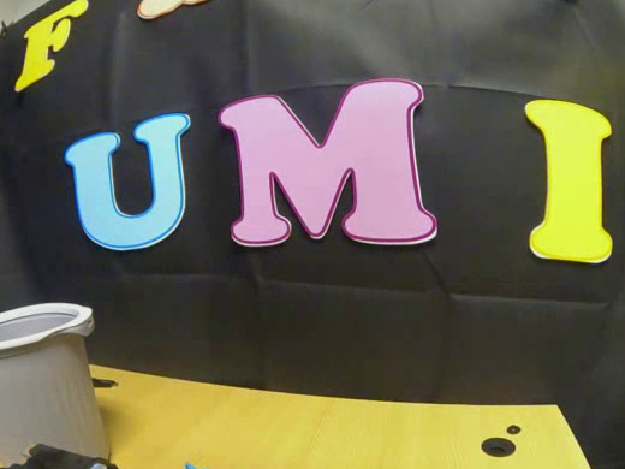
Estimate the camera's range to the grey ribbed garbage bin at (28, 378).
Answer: 344 mm
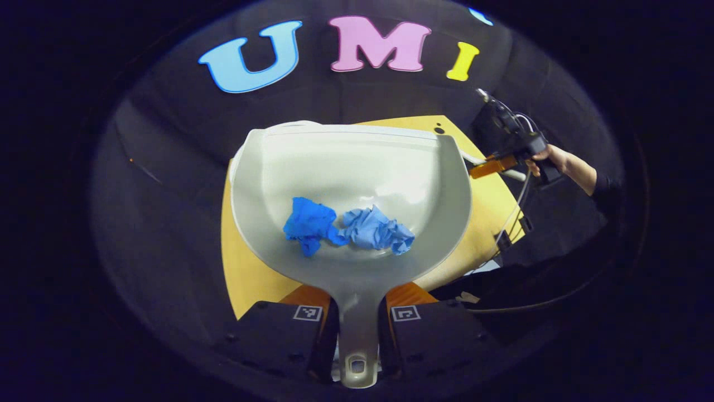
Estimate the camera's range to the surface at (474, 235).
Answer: 471 mm
